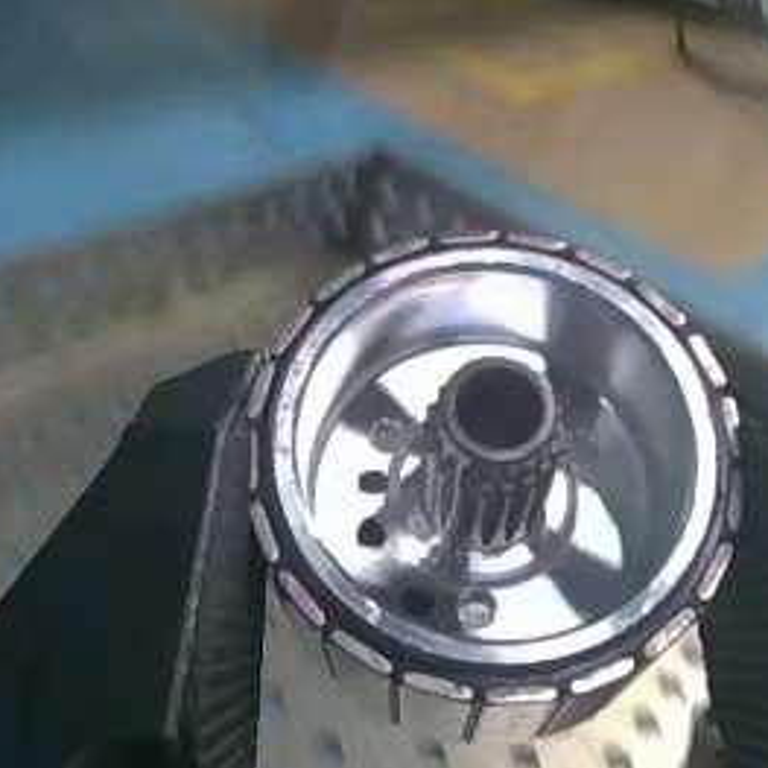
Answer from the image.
**For a two-finger grasp, how wide is the metal roller at (494, 424)? Use cm. Answer in JSON.**
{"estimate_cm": 3.6}

**In this picture, how far from the camera is the metal roller at (494, 424)? Use cm. Answer in JSON.**
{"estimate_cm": 8.7}

